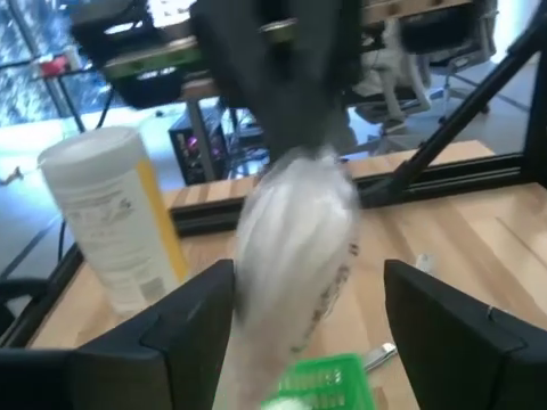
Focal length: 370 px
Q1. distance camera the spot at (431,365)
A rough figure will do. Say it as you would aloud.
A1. Seventy-nine millimetres.

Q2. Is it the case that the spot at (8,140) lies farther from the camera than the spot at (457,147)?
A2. Yes.

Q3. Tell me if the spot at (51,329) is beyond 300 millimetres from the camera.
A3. Yes.

